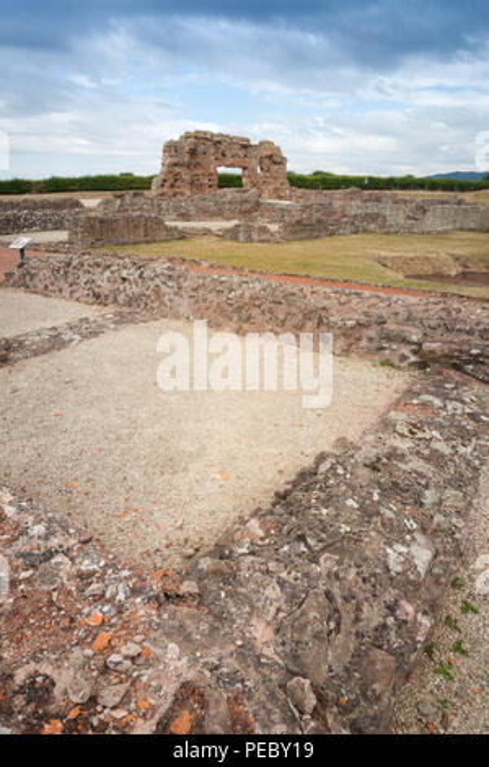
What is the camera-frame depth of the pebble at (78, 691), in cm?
211.5
